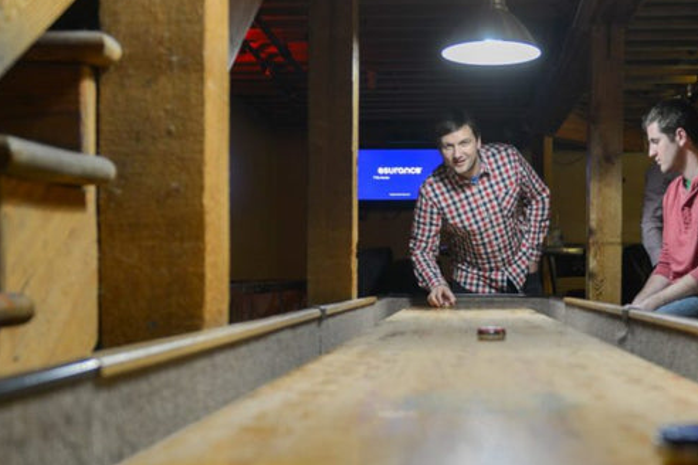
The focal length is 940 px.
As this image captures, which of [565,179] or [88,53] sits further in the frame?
[565,179]

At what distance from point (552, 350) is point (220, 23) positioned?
4.58 ft

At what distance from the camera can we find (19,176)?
2082mm

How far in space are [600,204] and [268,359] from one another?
5770 mm

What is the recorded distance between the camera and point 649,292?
15.4ft

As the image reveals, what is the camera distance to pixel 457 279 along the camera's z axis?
741 cm

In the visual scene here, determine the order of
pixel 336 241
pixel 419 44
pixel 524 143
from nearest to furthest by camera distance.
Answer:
pixel 336 241 → pixel 419 44 → pixel 524 143

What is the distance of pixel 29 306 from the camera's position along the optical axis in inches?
79.1

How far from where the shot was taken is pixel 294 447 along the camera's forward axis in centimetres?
141

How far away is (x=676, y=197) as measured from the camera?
4702mm

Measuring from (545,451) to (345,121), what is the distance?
4.78 metres

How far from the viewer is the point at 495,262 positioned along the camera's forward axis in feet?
23.1

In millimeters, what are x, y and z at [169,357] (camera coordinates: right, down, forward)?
(-306, 220, 1663)

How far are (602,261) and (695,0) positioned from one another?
2413mm

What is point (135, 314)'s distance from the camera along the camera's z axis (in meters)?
2.66

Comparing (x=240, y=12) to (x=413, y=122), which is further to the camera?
(x=413, y=122)

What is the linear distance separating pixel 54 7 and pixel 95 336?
0.85 m

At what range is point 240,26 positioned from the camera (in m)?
4.68

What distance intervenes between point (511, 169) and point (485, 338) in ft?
11.5

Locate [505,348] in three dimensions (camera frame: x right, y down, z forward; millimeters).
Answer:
(511, 376, 3017)

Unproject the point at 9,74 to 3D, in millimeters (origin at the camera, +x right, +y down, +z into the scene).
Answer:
(-872, -400, 2652)

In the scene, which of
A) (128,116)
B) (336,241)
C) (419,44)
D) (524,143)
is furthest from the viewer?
(524,143)

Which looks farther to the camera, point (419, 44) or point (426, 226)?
point (419, 44)
